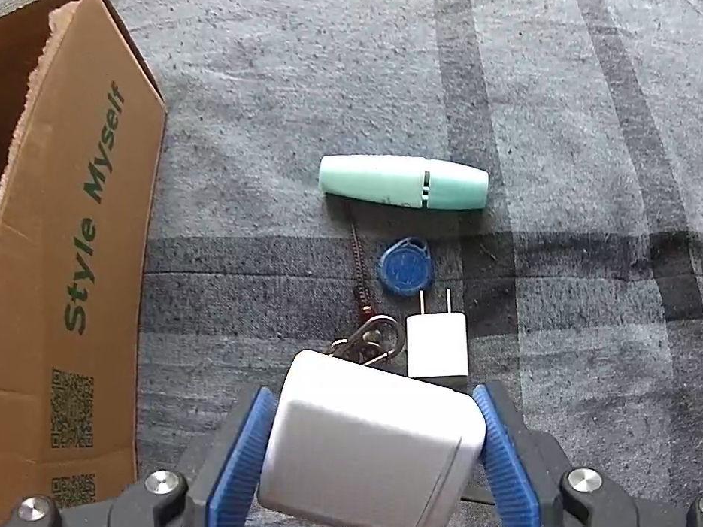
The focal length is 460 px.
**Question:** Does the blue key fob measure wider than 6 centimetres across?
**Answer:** no

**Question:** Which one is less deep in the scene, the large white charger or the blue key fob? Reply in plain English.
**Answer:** The large white charger, it seems.

